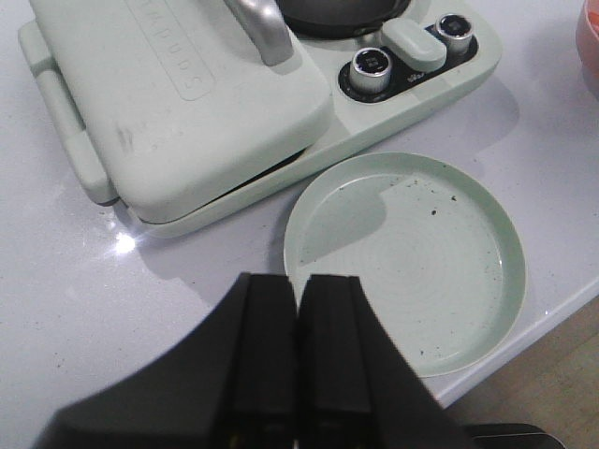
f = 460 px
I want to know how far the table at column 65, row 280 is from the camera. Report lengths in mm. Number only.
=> 367
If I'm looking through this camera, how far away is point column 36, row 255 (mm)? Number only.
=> 377
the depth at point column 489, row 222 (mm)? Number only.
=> 382
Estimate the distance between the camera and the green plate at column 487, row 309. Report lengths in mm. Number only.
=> 350
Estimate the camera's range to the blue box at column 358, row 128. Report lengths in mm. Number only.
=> no blue box in this image
